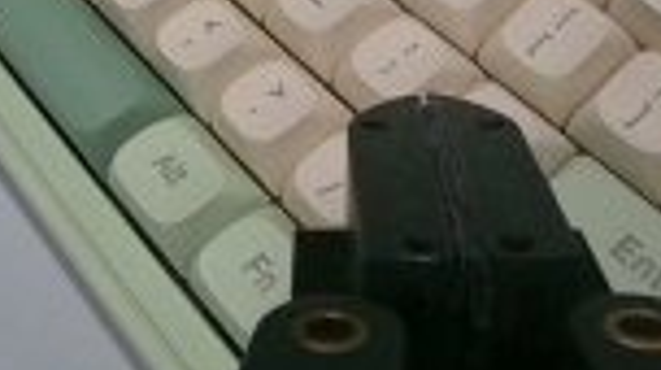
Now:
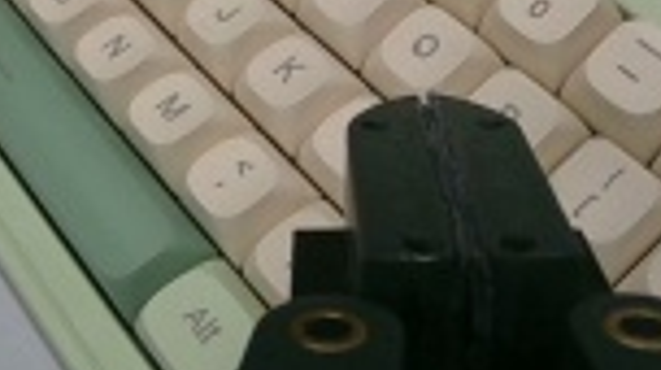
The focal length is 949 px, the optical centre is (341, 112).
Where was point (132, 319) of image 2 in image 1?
[103, 170]
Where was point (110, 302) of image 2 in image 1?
[82, 157]
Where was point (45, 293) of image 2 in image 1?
[20, 154]
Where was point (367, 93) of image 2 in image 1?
out of view
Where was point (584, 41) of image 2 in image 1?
out of view
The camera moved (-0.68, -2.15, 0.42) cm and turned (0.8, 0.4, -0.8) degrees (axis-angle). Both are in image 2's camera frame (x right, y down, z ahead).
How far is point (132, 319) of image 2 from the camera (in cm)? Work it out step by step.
In image 1: (103, 170)
Lens distortion: small
Without the rotation = (103, 170) rotated by (-0.8, -0.4, 0.8) degrees = (95, 180)
Shift in y = 180 − 319 = -139 px
Pixels from centre = 180 − 112 = 68 px
Depth = (focal length × move down − pixels from centre × move ahead) / shift = (949 × (-2.15) − 68 × 0.42) / (-139) = (-2040.35 − 28.56) / (-139) = -2068.91 / (-139) = 14.9 cm
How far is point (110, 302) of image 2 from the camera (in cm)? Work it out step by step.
In image 1: (82, 157)
Lens distortion: small
Without the rotation = (82, 157) rotated by (-0.8, -0.4, 0.8) degrees = (74, 167)
Shift in y = 167 − 302 = -135 px
Pixels from centre = 167 − 112 = 55 px
Depth = (focal length × move down − pixels from centre × move ahead) / shift = (949 × (-2.15) − 55 × 0.42) / (-135) = (-2040.35 − 23.1) / (-135) = -2063.45 / (-135) = 15.3 cm
